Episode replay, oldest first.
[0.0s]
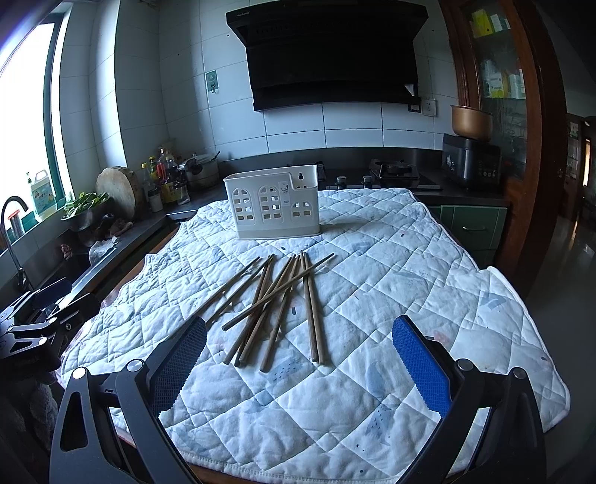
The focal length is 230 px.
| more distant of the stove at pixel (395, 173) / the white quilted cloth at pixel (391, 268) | The stove. |
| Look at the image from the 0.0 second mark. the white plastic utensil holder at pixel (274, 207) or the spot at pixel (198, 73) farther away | The spot at pixel (198, 73). |
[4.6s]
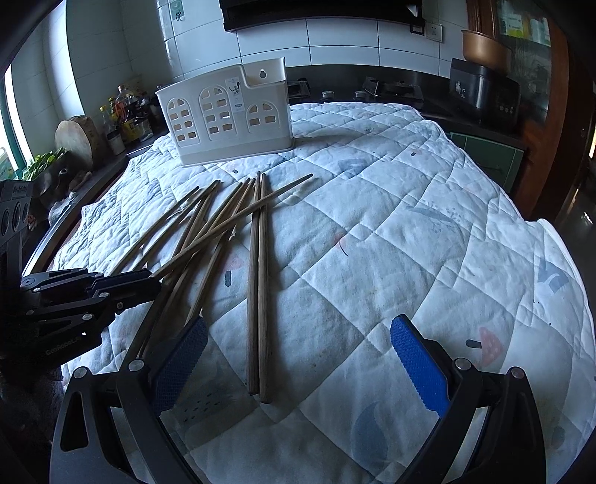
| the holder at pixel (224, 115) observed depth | 0.264 m. |
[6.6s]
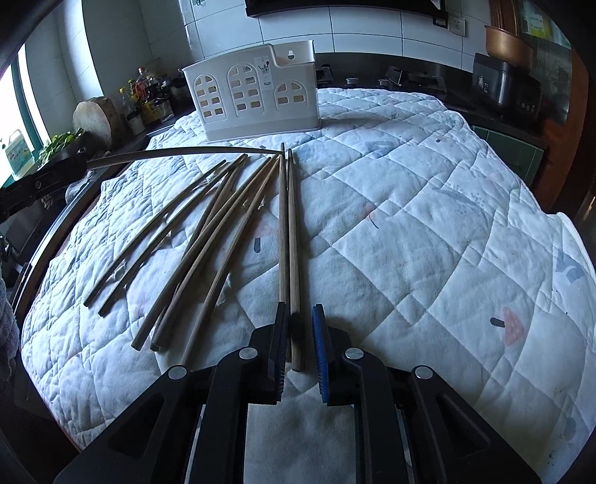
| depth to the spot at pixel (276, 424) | 0.093 m. |
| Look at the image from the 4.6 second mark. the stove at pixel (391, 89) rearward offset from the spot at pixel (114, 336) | 0.494 m. |
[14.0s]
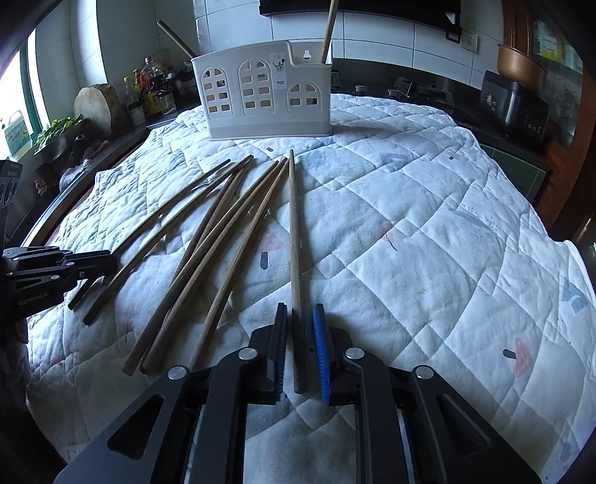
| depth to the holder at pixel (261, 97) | 0.249 m. |
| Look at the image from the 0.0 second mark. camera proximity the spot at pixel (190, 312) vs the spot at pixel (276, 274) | The spot at pixel (190, 312). |
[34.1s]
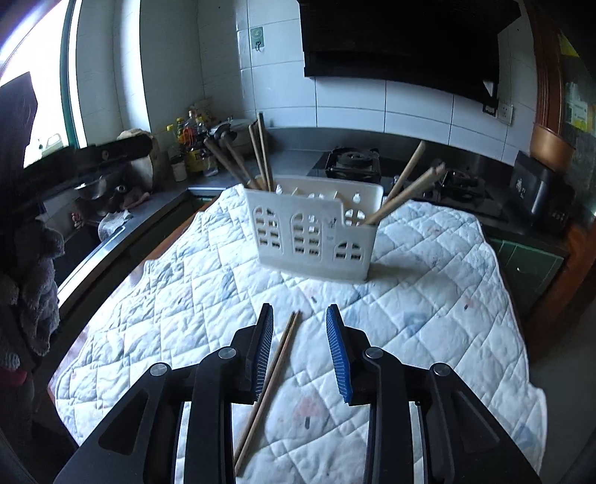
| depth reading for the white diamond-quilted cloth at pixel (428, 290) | 0.327 m. |
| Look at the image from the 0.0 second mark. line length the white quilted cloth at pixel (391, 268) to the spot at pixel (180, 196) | 0.987 m. |
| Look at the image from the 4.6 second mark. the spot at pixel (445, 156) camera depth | 0.272 m. |
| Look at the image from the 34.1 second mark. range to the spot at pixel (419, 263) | 0.376 m. |
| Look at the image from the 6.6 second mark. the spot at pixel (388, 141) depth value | 0.260 m. |
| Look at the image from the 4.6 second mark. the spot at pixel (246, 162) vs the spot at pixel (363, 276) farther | The spot at pixel (246, 162). |
